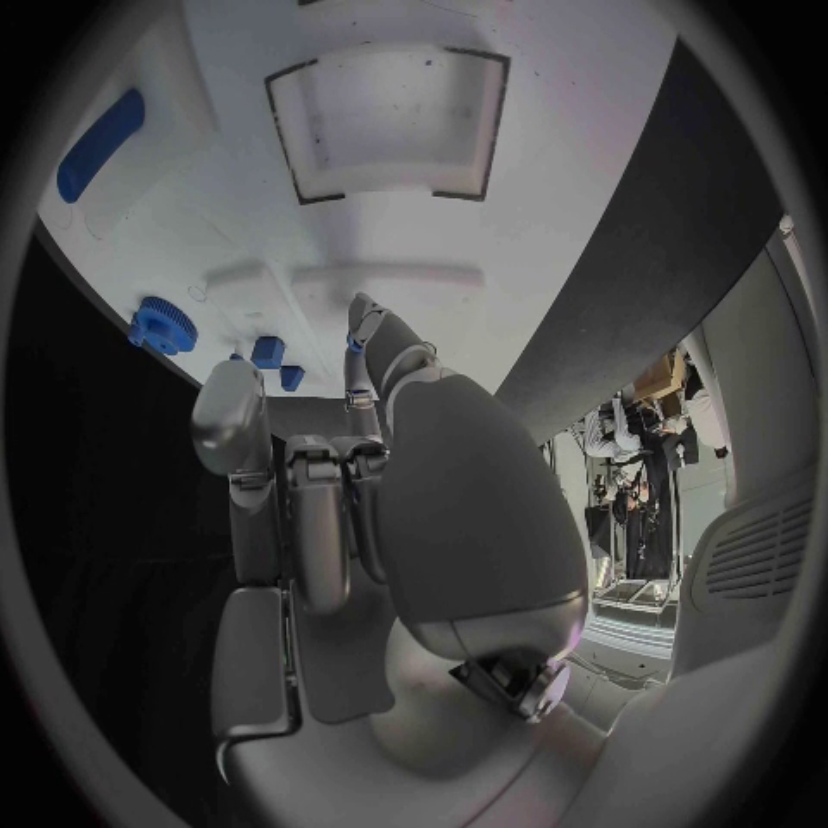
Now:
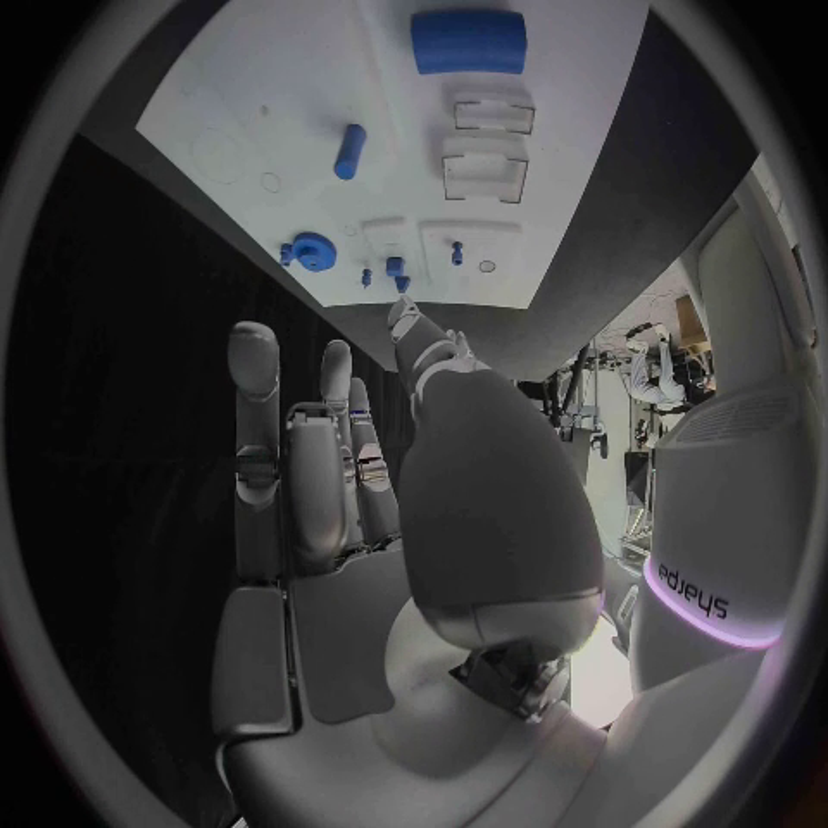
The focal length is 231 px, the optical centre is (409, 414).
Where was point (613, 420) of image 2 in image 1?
[570, 480]
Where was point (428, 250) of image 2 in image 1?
[315, 324]
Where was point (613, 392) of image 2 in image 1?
[568, 452]
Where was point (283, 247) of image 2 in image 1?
[134, 318]
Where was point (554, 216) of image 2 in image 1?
[547, 251]
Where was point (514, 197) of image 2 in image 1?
[471, 188]
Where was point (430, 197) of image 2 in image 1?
[293, 216]
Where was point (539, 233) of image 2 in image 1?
[514, 287]
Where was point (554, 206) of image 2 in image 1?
[550, 227]
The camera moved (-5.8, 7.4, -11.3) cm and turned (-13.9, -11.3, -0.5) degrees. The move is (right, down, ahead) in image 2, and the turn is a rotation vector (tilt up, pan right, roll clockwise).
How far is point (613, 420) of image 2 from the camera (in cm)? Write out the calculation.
In image 1: (570, 480)
Lens distortion: too large to triangulate
Depth by eye: about 236.8 cm
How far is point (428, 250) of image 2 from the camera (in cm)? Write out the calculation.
In image 1: (315, 324)
Lens distortion: too large to triangulate
Depth by eye: about 25.2 cm
